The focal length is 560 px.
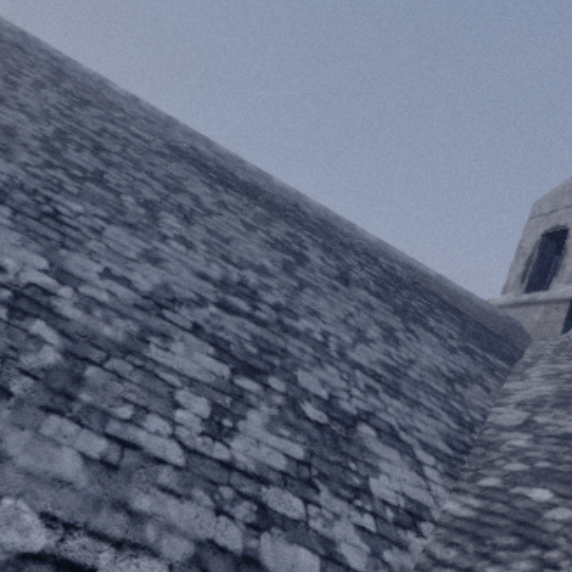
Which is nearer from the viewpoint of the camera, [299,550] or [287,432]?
[299,550]

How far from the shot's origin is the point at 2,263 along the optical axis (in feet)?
12.6

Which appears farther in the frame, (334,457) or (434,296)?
(434,296)

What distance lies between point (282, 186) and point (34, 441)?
729 cm

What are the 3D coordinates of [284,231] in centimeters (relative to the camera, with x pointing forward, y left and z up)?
(798, 8, 73)

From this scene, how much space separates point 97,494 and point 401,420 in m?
3.50

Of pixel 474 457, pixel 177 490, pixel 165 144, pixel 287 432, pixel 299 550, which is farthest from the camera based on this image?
pixel 165 144

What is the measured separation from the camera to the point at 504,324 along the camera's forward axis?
35.0 feet

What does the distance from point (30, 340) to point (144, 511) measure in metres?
1.36

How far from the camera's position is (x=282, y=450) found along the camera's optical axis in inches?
165

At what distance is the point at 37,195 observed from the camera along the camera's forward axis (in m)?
4.83

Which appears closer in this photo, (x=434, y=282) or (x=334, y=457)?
(x=334, y=457)

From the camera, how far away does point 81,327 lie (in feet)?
12.6

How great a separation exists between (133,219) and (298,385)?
2325 mm

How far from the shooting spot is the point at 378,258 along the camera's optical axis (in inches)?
378

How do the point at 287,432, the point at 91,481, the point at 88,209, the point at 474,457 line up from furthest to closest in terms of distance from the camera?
1. the point at 474,457
2. the point at 88,209
3. the point at 287,432
4. the point at 91,481

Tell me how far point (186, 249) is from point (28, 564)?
377 centimetres

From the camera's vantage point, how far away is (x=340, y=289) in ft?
24.2

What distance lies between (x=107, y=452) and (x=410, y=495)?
2.71m

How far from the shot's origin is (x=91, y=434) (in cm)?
318

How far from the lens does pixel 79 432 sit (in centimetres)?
313

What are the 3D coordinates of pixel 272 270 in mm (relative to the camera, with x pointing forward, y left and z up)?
(6593, 198, 170)

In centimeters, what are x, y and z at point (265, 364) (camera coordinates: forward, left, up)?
(495, 21, -70)
